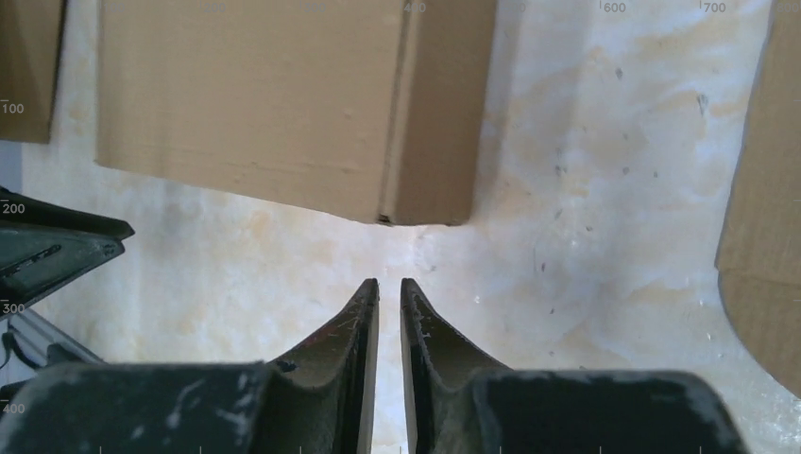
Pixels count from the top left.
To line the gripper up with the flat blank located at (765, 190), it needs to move 12.2 centimeters right.
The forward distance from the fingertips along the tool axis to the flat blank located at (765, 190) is 1.3 centimeters.
